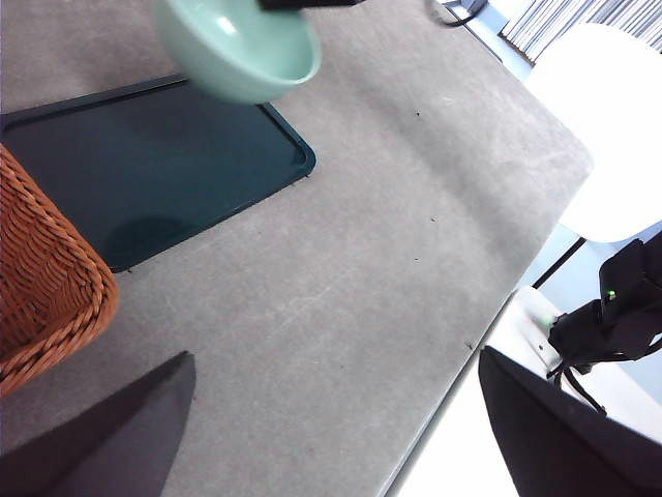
- How far apart are the fingertips and the tray @ column 155, row 177, in centimeters?
- 35.3cm
- quick check: the basket @ column 41, row 281 left or right of the tool tip
- Left
- 40cm forward along the gripper axis — would that still leave it short of the basket @ column 41, row 281? (Y/N)
- N
